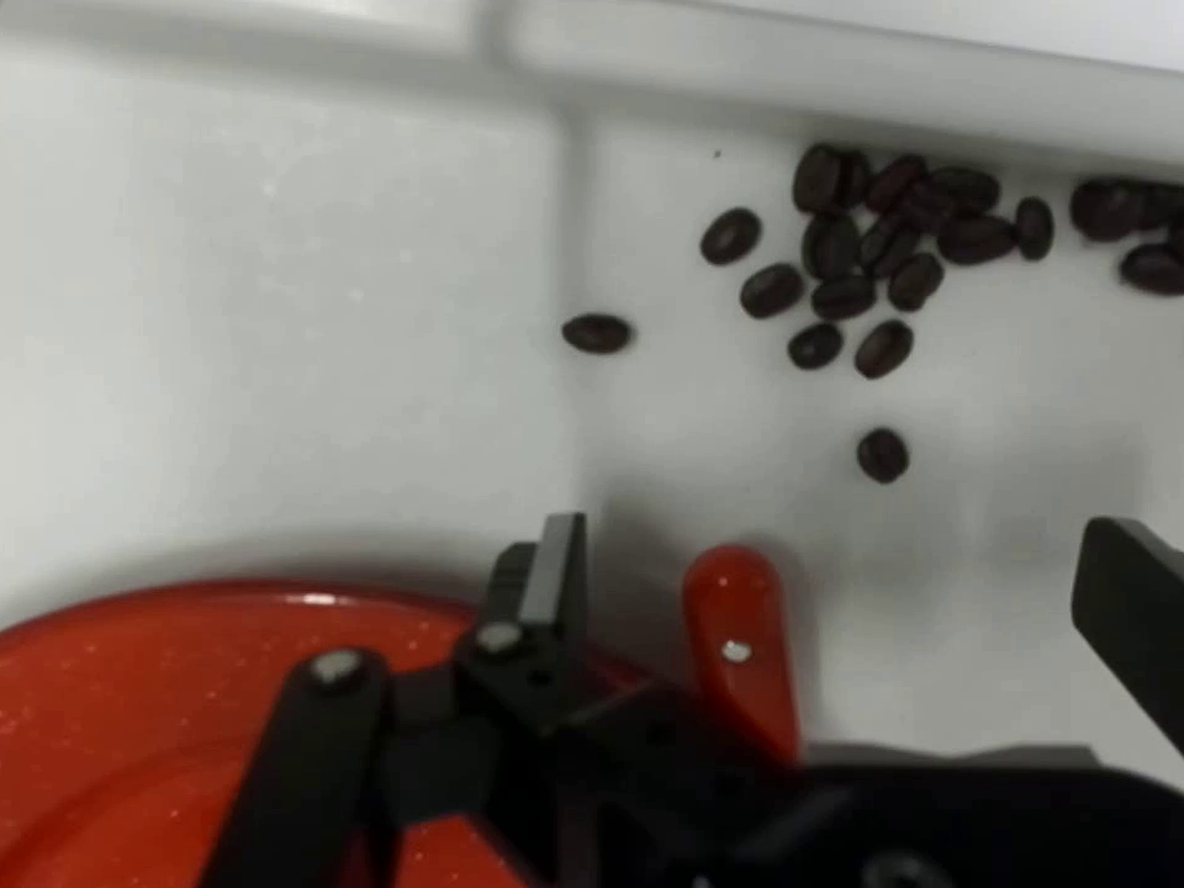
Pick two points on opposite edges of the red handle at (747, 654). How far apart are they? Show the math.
Real size ≈ 1.8 cm
Edges: (690, 661), (790, 649)
Apparent size = √((790 − 690)² + (661 − 649)²) = 101 px
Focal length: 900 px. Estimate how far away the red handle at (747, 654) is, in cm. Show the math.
Depth = focal length × real size ÷ apparent size = 900 × 1.8 ÷ 101 = 16.0 cm
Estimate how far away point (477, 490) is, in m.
0.166
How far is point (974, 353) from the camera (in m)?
0.159
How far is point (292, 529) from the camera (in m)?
0.168
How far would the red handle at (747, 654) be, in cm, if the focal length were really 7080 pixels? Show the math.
Depth = focal length × real size ÷ apparent size = 7080 × 1.8 ÷ 101 = 126.2 cm
